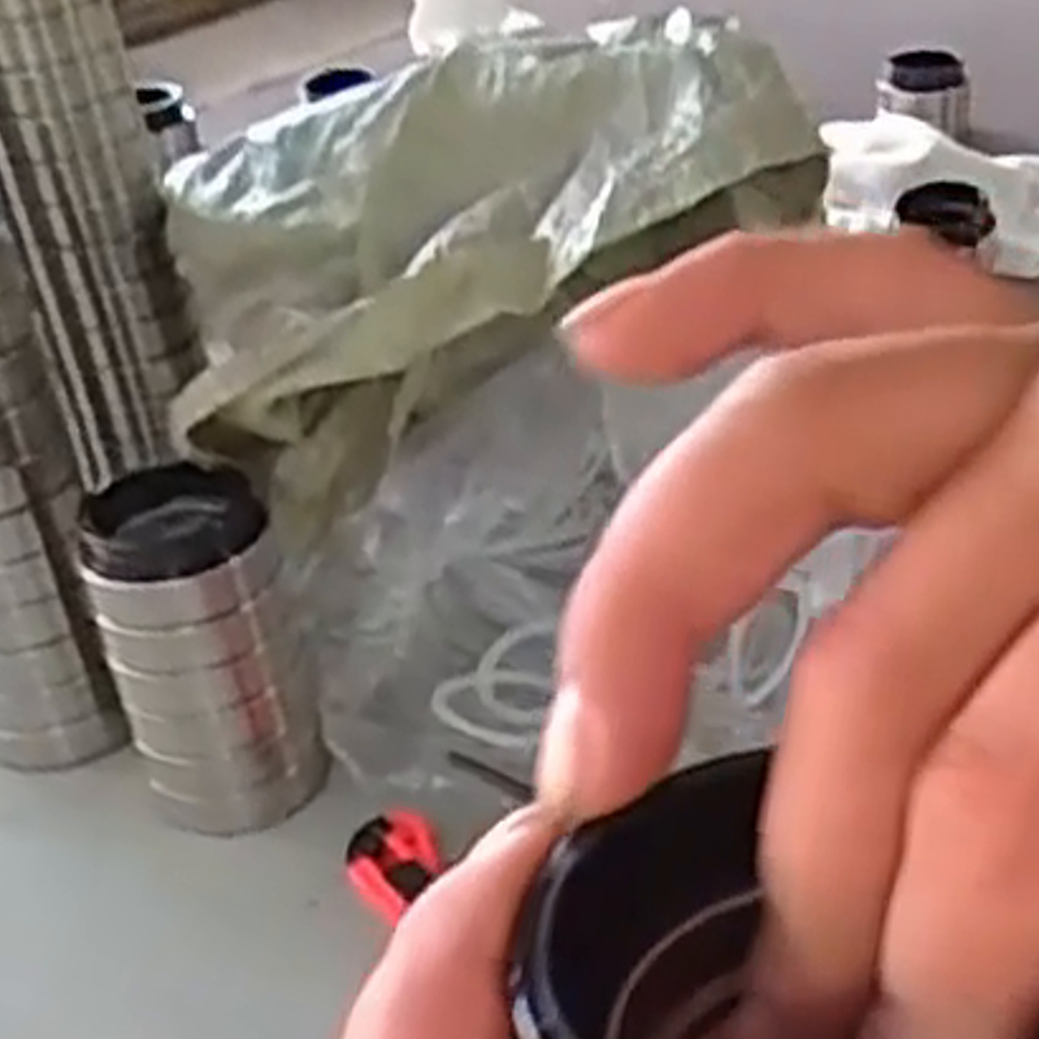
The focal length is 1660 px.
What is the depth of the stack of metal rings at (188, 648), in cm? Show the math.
Edges: (147, 466), (256, 832)
True size ≈ 14.5 cm
Apparent size = √((256 - 147)² + (832 - 466)²) = 382 px
Depth = focal length × true size / apparent size = 1660 × 14.5 / 382 = 63.0 cm
